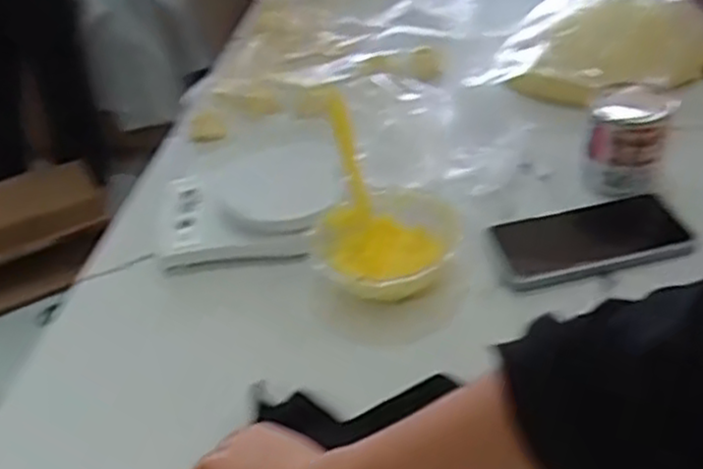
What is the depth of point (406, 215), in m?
0.614
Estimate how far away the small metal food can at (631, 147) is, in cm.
69.6
